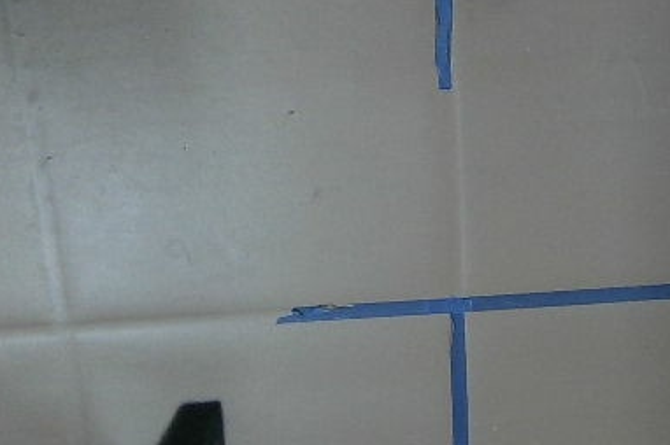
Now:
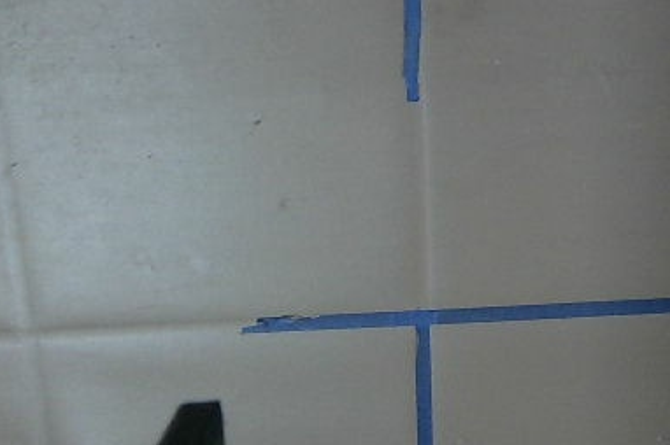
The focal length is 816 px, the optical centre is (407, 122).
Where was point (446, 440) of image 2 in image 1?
[480, 428]
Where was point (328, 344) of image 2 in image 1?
[362, 333]
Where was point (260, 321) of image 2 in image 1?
[295, 311]
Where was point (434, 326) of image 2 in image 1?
[468, 314]
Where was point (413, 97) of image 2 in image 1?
[445, 84]
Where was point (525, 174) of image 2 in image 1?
[556, 160]
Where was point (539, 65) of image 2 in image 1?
[569, 52]
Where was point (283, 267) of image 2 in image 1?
[317, 256]
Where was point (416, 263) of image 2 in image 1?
[449, 251]
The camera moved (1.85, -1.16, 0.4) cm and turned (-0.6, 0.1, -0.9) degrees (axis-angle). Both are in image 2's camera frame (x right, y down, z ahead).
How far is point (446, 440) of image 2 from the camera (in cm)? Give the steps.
Match in image 1: (480, 428)
Lens distortion: small
Without the rotation = (480, 428) rotated by (0.6, -0.1, 0.9) degrees = (474, 419)
Shift in x = 474 − 446 = 28 px
Pixels from centre = 474 − 407 = 67 px
Depth = (focal length × move right − pixels from centre × move ahead) ÷ shift = (816 × 1.85 − 67 × 0.4) ÷ 28 = (1509.6 − 26.8) ÷ 28 = 1482.8 ÷ 28 = 53.0 cm
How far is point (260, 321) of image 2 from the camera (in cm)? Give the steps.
Match in image 1: (295, 311)
Lens distortion: small
Without the rotation = (295, 311) rotated by (0.6, -0.1, 0.9) degrees = (291, 300)
Shift in x = 291 − 260 = 31 px
Pixels from centre = 291 − 407 = -116 px
Depth = (focal length × move right − pixels from centre × move ahead) ÷ shift = (816 × 1.85 − (-116) × 0.4) ÷ 31 = (1509.6 − (-46.4)) ÷ 31 = 1556 ÷ 31 = 50.2 cm
